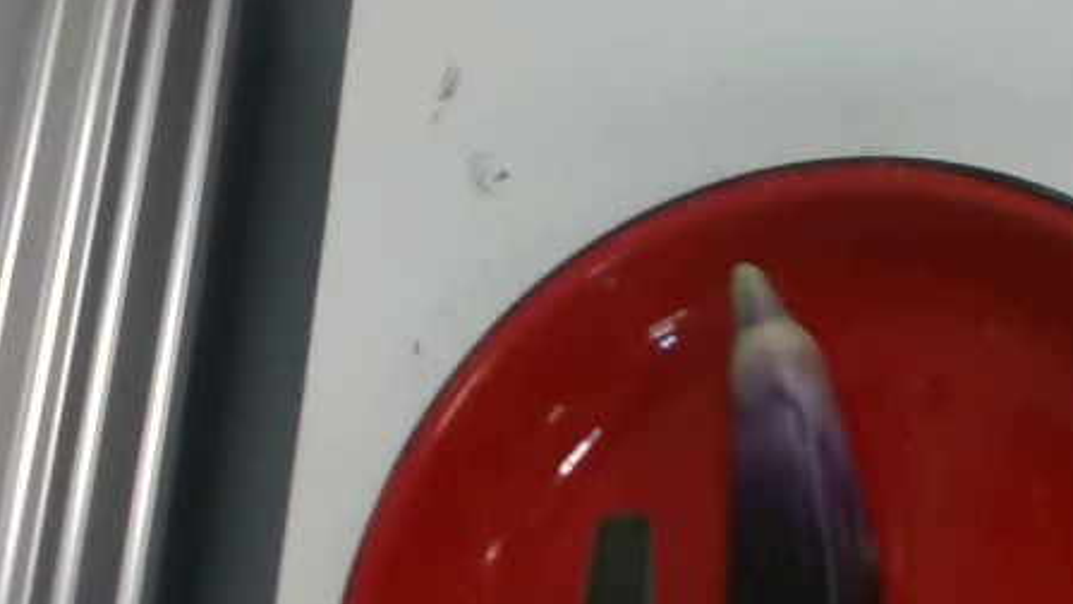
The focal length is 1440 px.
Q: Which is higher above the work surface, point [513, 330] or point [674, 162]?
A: point [513, 330]
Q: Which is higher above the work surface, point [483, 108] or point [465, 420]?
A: point [465, 420]
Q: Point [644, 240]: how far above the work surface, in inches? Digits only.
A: 1.2
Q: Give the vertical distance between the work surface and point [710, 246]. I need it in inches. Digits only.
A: 0.9
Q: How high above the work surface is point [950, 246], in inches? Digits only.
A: 0.7
